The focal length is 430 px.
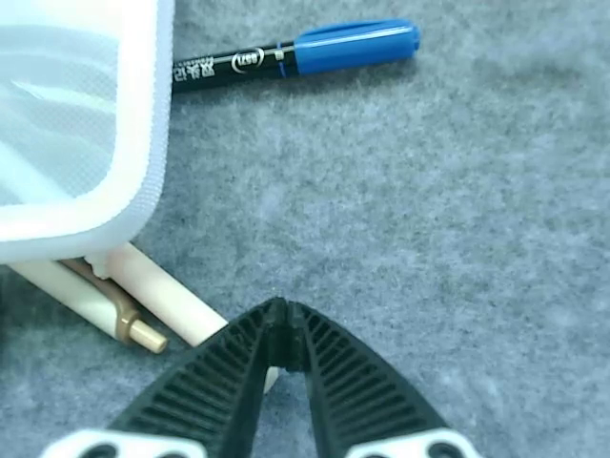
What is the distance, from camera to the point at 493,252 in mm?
134

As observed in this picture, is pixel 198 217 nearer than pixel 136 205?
No

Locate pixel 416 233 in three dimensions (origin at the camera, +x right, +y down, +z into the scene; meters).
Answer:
(0.032, 0.001, 0.137)

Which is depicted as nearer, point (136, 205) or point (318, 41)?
point (136, 205)

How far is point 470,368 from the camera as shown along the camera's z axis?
129 millimetres

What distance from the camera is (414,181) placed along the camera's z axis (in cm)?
14.0

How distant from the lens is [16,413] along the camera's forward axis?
0.14 m

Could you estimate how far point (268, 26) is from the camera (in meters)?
0.16

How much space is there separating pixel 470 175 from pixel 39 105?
0.479ft

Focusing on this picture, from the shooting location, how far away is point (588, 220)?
0.13 meters

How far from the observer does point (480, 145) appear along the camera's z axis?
14.0cm

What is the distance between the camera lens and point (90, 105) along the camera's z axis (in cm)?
14.4

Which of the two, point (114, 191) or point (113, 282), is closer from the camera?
point (114, 191)

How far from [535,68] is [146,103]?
0.12 m

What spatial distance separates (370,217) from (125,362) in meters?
0.09

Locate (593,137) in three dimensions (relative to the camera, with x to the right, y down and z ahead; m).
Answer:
(0.088, -0.029, 0.137)

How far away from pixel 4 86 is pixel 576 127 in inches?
7.56

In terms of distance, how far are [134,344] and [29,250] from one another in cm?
4.4

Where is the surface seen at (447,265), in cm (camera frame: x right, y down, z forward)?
(4.1, 1.1, 13.5)

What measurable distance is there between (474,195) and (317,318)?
2.55 inches

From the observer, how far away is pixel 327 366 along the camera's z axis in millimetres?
97
